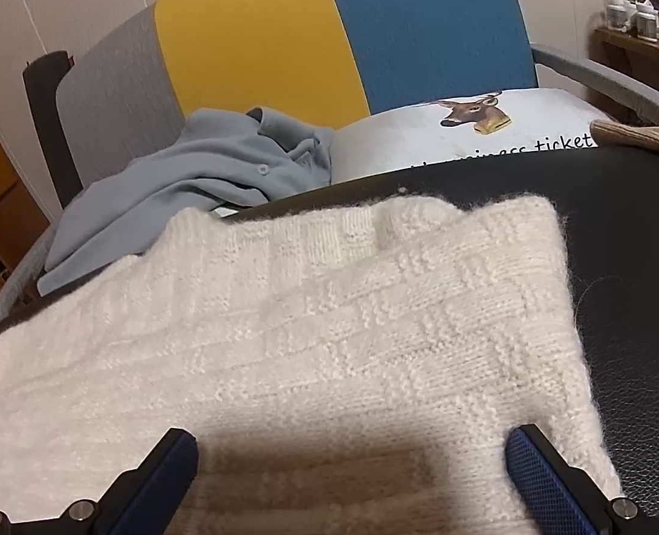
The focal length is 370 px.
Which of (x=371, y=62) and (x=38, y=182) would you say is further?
(x=38, y=182)

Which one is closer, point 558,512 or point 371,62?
point 558,512

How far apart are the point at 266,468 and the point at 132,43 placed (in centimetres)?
96.4

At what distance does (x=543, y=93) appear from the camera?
54.8cm

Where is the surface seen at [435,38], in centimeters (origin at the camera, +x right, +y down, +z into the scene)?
(21.7, -50.5, 69.0)

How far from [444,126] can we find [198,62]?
0.566 meters

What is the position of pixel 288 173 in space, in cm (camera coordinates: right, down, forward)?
(-7.4, -16.9, 66.5)

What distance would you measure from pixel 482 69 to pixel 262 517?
0.875 metres

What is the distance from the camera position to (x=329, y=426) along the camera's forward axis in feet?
0.408

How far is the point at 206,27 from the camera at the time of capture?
69.9 cm

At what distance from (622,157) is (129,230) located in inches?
27.45

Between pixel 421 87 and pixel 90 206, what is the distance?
75.1 cm

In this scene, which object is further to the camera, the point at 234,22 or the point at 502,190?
the point at 234,22

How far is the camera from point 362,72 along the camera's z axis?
0.738 meters

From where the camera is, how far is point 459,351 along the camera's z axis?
127 millimetres

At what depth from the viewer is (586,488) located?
61 millimetres

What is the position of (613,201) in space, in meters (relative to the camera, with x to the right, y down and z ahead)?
(0.168, -0.047, 0.179)

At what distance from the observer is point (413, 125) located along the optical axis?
0.561 meters

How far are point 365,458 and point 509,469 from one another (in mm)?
47

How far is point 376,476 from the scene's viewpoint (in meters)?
0.106

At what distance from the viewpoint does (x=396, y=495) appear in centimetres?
9.9

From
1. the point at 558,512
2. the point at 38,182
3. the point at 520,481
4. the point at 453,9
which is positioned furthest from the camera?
the point at 38,182

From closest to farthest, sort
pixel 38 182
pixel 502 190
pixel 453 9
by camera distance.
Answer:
pixel 502 190, pixel 453 9, pixel 38 182
